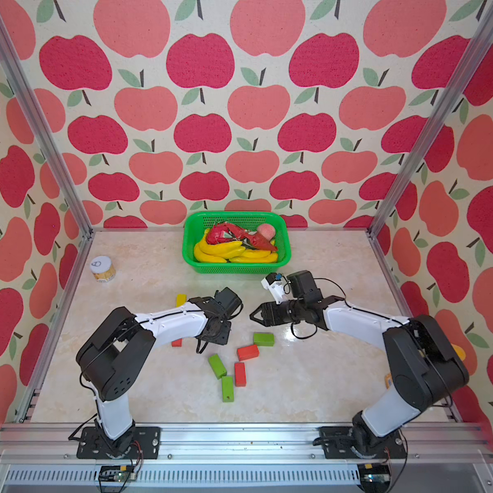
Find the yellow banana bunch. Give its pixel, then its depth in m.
(236, 252), 1.049 m
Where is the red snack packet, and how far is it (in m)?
(220, 233), 1.104 m
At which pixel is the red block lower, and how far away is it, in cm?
(240, 368), 86.3 cm
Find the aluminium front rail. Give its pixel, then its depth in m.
(472, 466), 0.730 m
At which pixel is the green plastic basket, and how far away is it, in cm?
(195, 223), 115.3 cm
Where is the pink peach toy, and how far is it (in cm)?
(268, 230), 113.5 cm
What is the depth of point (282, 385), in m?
0.853
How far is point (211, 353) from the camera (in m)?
0.903
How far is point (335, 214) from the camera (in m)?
1.229
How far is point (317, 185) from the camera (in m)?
1.127
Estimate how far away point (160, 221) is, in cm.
125.0
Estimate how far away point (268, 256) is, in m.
1.091
